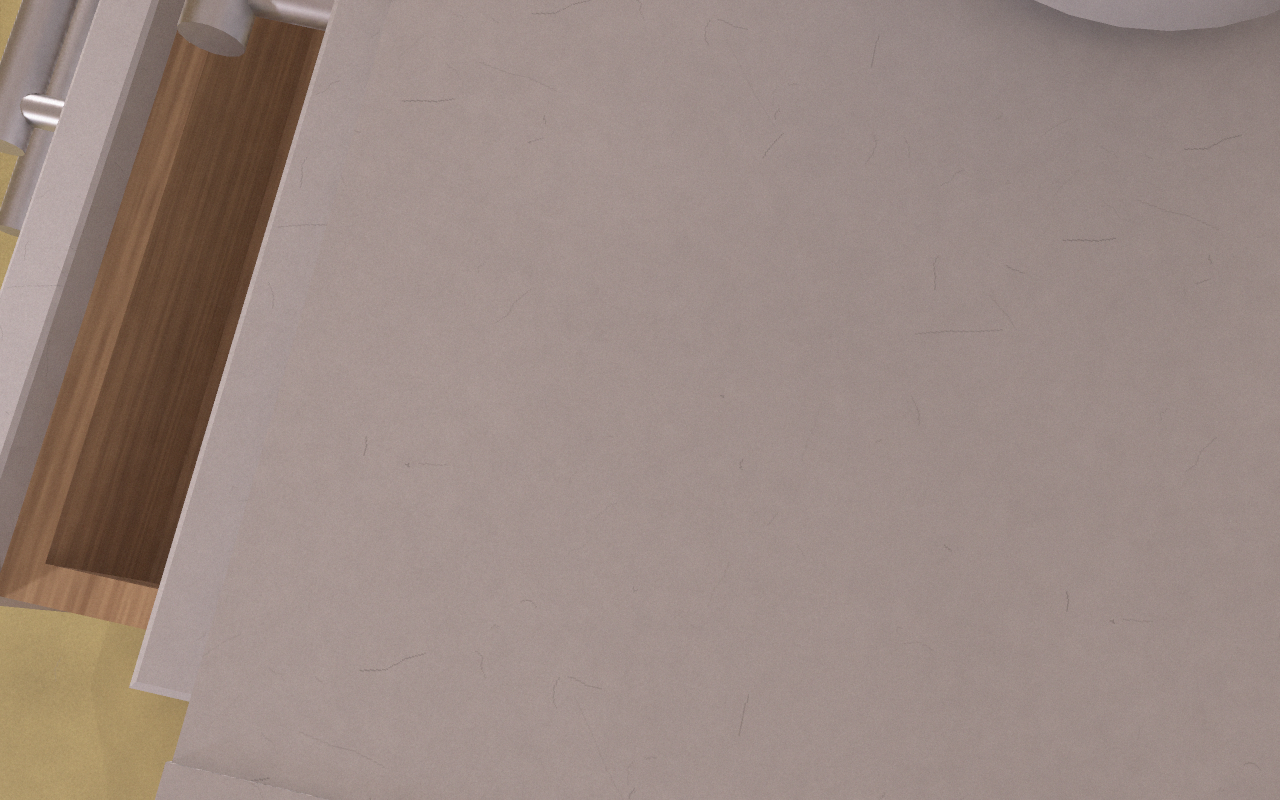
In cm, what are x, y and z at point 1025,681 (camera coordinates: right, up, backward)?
(4.3, -3.1, -13.9)

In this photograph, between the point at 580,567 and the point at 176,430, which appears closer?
the point at 580,567

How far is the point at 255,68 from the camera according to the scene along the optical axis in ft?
0.975

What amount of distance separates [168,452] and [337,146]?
15.5 cm

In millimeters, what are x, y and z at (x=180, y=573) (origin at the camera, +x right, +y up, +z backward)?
(-56, -21, -153)

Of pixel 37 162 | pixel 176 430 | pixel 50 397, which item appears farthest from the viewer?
pixel 37 162

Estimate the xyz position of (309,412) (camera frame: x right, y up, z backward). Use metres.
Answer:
(-0.038, -0.001, -0.145)

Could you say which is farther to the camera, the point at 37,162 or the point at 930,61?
the point at 37,162

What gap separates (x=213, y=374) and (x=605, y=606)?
0.657ft

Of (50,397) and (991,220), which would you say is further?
(50,397)

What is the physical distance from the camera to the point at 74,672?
1.275 ft

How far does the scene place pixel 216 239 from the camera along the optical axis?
29.6cm

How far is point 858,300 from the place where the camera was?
14.8 centimetres

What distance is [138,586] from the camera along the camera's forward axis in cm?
24.6

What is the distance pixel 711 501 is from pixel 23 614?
325mm

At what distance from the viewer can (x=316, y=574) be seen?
5.56 inches

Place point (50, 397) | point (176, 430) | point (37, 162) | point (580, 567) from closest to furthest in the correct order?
1. point (580, 567)
2. point (50, 397)
3. point (176, 430)
4. point (37, 162)

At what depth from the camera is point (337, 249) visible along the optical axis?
14.9 cm

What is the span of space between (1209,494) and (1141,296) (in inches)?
0.96

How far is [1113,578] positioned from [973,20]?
0.230 feet

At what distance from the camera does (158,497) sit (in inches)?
11.62

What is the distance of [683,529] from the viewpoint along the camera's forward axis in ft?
0.468

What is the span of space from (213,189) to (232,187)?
0.43 inches
